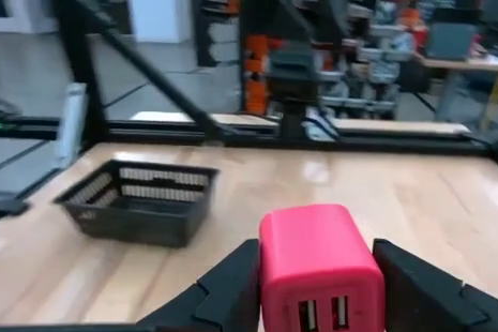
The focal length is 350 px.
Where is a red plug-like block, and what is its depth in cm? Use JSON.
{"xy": [320, 273], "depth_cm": 8.4}
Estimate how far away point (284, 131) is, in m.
0.621
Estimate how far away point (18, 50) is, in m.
4.496
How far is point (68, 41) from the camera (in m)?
0.551
